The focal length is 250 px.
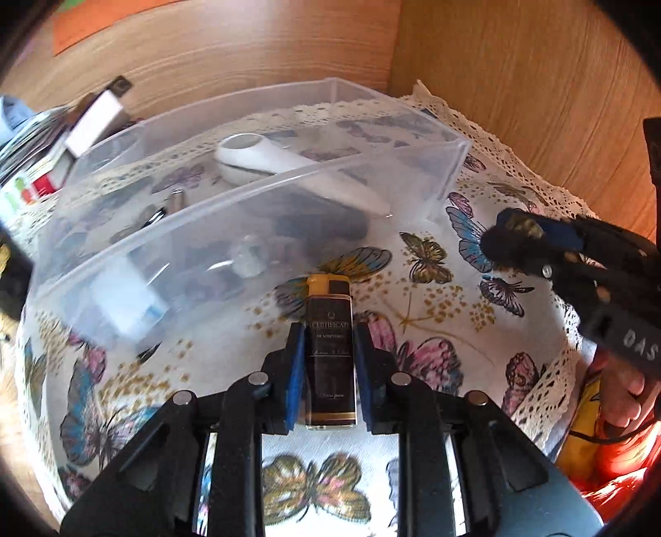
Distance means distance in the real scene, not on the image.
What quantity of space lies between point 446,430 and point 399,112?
0.679 ft

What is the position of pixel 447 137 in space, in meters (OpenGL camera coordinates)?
(0.081, 0.090, -0.146)

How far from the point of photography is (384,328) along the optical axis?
134 millimetres

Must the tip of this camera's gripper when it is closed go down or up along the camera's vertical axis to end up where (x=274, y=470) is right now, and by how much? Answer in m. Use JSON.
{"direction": "down", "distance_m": 0.057}

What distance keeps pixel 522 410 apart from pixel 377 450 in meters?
0.094

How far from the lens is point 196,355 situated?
0.113 metres

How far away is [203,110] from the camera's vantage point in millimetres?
172

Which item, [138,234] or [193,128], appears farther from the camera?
[193,128]

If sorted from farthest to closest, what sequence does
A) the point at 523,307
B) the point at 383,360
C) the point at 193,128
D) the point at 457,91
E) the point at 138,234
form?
1. the point at 457,91
2. the point at 193,128
3. the point at 523,307
4. the point at 383,360
5. the point at 138,234

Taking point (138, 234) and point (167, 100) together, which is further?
point (167, 100)

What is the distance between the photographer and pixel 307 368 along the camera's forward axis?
10.8 cm

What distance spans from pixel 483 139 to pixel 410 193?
0.249m

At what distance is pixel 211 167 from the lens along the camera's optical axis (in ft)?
0.700

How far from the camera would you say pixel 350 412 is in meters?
0.098

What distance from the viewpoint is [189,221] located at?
0.074 m

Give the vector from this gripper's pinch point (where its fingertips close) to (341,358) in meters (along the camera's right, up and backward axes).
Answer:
(0.005, -0.007, 0.019)

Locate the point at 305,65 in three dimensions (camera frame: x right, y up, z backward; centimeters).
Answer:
(-3.8, 30.1, -29.0)

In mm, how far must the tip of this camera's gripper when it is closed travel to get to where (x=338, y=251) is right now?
54

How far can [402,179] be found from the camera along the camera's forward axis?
135 millimetres

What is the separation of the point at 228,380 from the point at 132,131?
20.2 cm

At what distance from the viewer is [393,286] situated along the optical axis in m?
0.152

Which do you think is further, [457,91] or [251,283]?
[457,91]

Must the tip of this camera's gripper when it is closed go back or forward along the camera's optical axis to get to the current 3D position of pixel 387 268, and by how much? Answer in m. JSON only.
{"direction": "forward", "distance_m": 0.027}

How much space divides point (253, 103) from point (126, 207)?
6.12 inches

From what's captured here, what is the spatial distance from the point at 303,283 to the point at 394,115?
15.3cm

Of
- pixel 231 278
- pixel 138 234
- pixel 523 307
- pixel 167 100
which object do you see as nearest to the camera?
pixel 138 234

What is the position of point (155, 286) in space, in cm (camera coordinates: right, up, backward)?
(-7.5, -0.8, -8.9)
